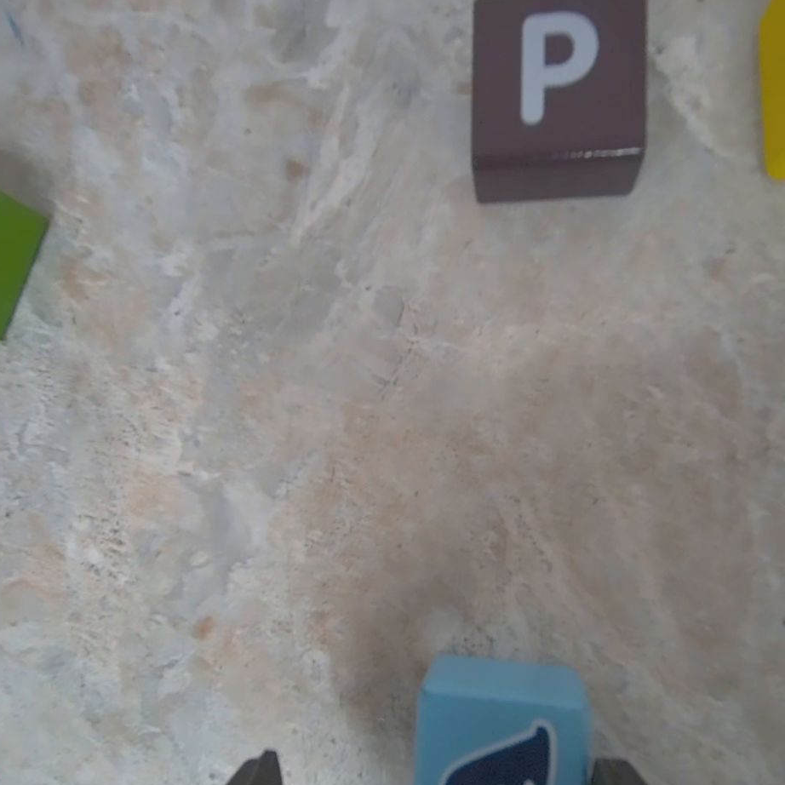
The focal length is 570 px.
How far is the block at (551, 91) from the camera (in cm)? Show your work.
Actual size ≈ 3.0 cm
Opposite edges: (472, 91), (645, 91)
Apparent size = 645 − 472 = 173 px
Distance = focal length × actual size / apparent size = 570 × 3.0 / 173 = 9.9 cm
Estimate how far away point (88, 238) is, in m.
0.13
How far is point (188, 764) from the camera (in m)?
0.13
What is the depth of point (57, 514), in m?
0.13
